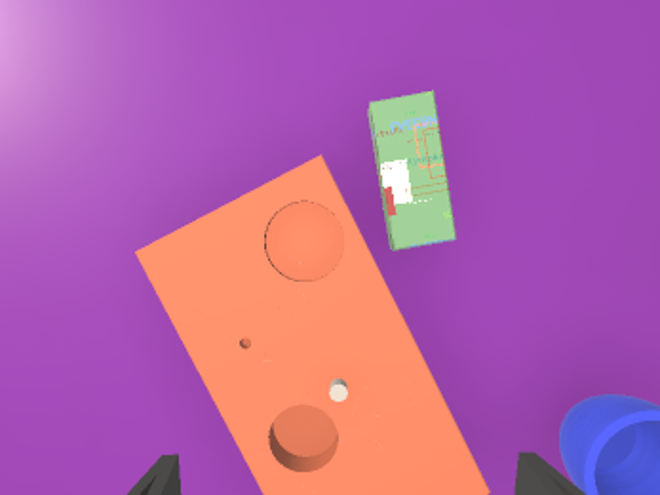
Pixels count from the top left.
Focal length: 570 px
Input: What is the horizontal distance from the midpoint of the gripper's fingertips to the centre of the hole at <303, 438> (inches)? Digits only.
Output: 1.3
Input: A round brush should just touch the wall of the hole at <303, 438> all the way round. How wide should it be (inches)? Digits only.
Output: 1.2
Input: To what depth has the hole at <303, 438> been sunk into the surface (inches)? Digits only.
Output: 0.7
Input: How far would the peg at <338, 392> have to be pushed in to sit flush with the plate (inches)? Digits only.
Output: 0.4
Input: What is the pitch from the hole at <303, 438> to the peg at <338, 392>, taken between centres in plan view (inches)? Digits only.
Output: 1.1
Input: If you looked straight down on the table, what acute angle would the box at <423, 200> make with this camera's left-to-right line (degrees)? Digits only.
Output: 80
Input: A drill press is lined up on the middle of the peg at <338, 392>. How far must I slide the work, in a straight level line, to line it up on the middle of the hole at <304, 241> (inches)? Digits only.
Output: 2.5
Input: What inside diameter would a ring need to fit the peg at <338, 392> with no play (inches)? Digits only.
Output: 0.3
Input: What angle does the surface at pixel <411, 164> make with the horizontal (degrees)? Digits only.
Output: 0
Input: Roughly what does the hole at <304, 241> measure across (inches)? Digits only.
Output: 1.3
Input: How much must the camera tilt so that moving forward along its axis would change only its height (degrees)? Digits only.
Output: 2
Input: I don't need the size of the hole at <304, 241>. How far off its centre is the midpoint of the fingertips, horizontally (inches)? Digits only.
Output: 2.4
